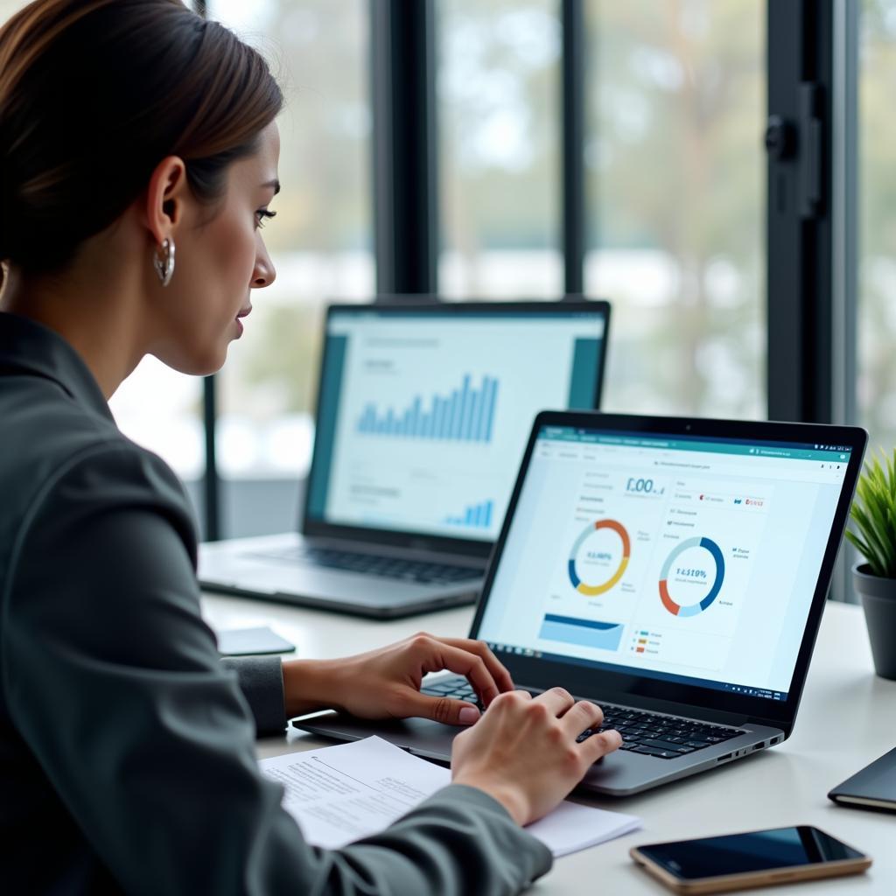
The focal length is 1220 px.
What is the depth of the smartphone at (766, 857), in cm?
76.0
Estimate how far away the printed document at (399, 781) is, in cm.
88.3
